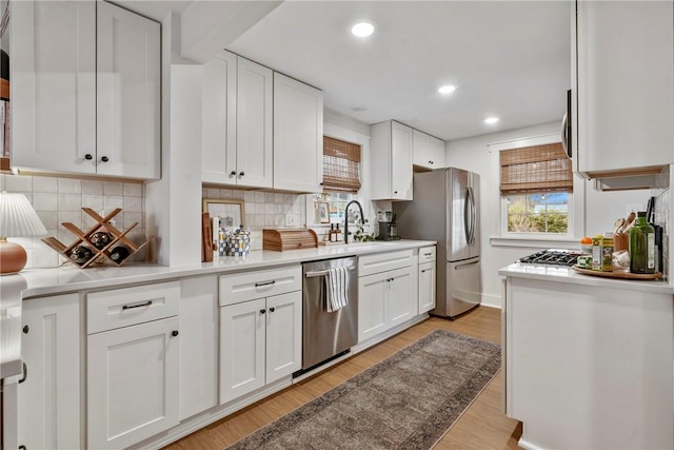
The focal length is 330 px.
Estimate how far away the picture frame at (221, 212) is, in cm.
268.9
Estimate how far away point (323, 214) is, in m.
3.575
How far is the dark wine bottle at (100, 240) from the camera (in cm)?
189.0
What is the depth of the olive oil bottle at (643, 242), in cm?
148.5
